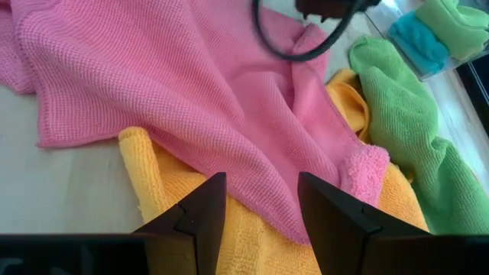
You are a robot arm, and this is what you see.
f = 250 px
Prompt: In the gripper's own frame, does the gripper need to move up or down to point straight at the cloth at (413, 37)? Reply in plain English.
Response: In gripper coordinates, the vertical direction toward the cloth at (413, 37) is up.

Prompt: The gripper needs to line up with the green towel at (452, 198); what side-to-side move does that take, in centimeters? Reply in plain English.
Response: The TCP must translate sideways to align with the green towel at (452, 198), by 17.4cm right.

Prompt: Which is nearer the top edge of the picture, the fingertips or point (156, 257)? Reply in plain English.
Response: The fingertips are nearer the top of the picture than point (156, 257).

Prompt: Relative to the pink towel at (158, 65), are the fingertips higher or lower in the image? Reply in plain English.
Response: The fingertips are lower in the image.

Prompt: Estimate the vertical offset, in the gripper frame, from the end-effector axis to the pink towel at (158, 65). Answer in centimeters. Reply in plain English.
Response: For the arm to point straight at the pink towel at (158, 65), its up/down shift in gripper coordinates is 4.2cm up.

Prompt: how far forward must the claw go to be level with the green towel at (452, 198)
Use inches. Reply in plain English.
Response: The green towel at (452, 198) lies ahead of the gripper tips, along the gripper axis, by 3.5in.

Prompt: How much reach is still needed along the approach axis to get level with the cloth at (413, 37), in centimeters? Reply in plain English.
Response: For the fingertips to be even with the cloth at (413, 37), the arm must advance 31.8cm.

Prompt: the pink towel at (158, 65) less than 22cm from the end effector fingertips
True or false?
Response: True

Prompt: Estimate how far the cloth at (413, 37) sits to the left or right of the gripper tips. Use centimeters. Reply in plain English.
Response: Measured sideways from the fingers, the position of the cloth at (413, 37) is 25.5cm right.

